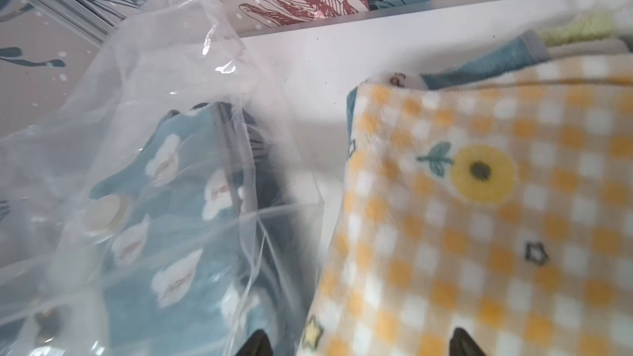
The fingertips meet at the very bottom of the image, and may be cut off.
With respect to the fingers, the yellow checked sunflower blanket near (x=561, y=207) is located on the right.
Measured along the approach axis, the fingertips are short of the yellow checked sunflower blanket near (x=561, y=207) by 72 millimetres.
